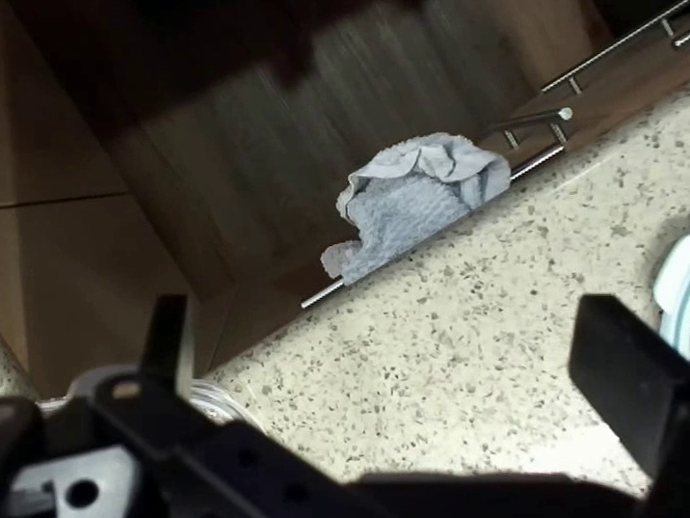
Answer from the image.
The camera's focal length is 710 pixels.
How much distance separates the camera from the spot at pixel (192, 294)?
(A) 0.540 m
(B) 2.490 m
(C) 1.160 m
C
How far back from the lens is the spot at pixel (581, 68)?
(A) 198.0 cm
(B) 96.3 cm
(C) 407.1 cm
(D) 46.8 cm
B
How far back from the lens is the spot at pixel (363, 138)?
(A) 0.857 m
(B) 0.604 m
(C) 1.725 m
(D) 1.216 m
D
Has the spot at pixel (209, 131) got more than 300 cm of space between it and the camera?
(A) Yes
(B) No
B
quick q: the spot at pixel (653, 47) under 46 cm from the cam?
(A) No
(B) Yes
A
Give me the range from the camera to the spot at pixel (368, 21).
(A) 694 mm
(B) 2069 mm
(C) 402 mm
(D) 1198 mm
D
